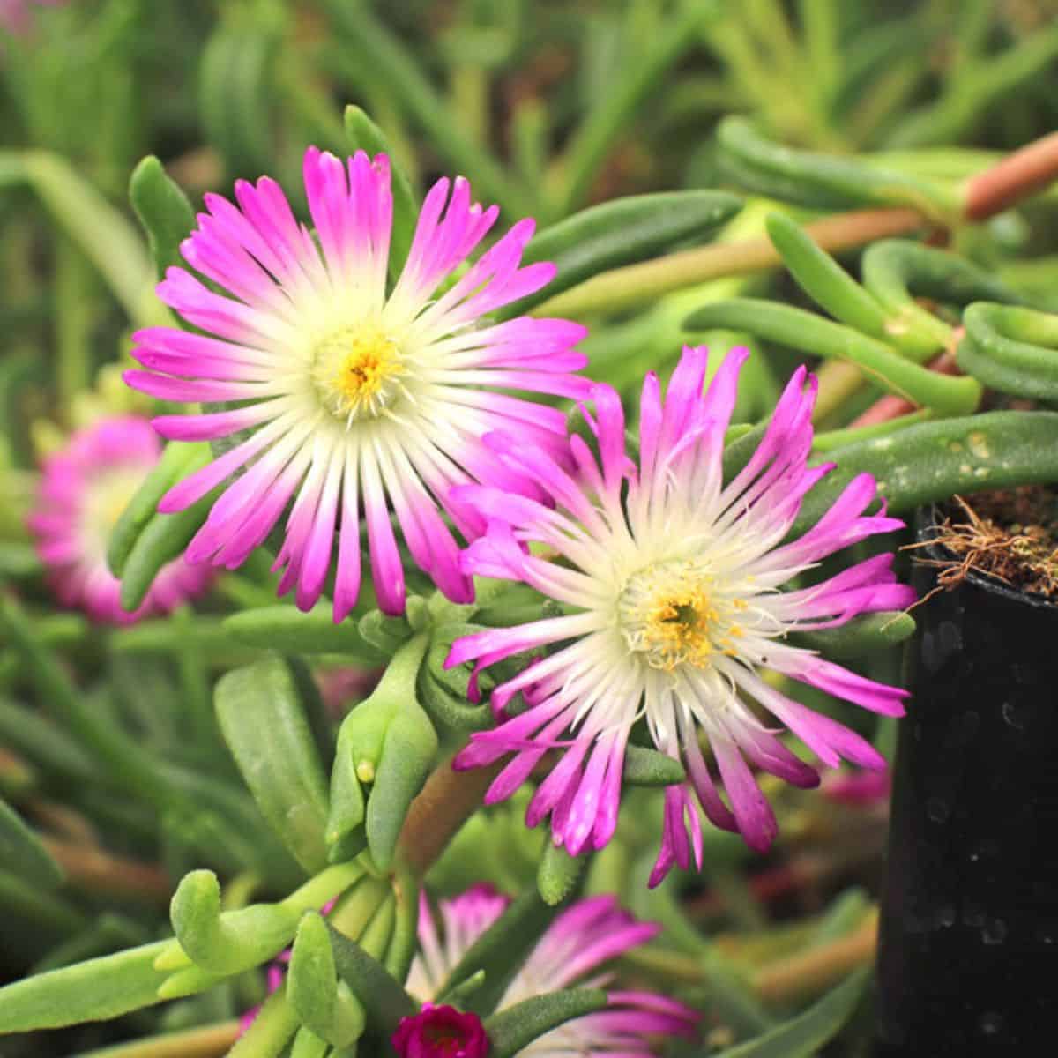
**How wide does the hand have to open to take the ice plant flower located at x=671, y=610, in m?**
0.041

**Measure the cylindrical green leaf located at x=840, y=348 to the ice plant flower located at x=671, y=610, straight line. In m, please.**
0.039

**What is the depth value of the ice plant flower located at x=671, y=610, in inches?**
6.9

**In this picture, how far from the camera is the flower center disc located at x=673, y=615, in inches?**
6.9

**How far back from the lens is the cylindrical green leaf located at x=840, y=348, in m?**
0.200

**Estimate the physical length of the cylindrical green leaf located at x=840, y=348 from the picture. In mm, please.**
26

